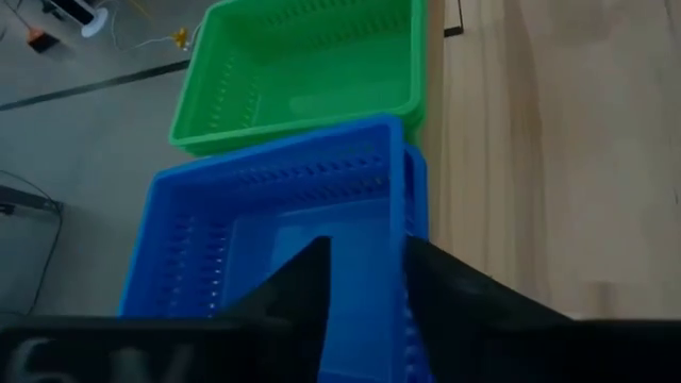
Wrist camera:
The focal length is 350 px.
* **true distance the point at <63, 156> to the point at <468, 160>:** 2918 mm
* **true distance the point at <277, 295> to the point at <108, 287>:** 2133 mm
* **true distance the point at <68, 83> to the point at <597, 186>:** 3501 mm
* **viewer distance to the point at <597, 186>:** 301 mm
* **lens-to-point at <68, 83> distance:** 2698 mm
* **the point at <479, 236> camera depth:** 327 mm
